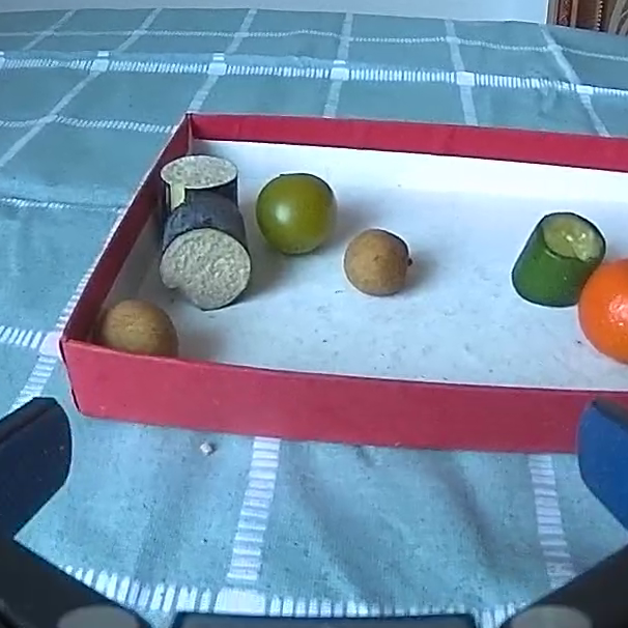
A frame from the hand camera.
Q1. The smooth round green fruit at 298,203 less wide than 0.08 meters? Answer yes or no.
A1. yes

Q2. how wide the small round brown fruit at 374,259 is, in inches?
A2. 1.0 inches

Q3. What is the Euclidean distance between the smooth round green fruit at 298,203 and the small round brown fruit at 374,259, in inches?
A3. 1.7 inches

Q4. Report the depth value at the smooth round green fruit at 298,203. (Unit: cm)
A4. 31.8 centimeters

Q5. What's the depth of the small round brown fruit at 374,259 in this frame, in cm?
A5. 29.6 centimeters

